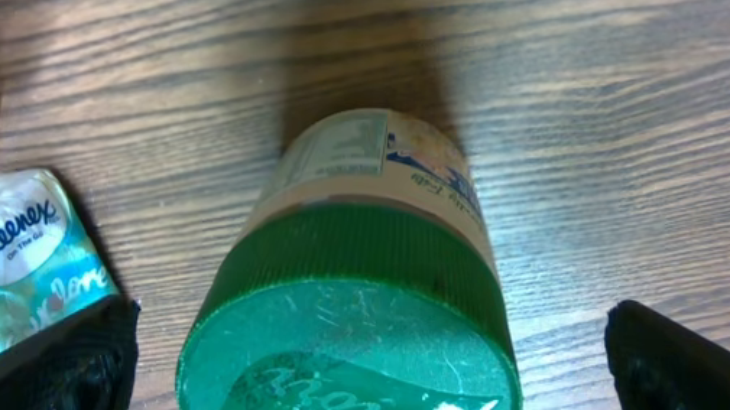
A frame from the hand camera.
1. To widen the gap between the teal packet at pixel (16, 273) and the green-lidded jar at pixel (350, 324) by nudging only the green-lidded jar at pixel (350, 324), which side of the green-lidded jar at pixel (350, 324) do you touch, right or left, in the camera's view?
left
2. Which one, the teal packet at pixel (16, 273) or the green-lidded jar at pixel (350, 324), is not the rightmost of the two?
the teal packet
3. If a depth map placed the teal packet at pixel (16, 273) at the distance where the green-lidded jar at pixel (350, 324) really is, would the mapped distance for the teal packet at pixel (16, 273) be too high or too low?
too low
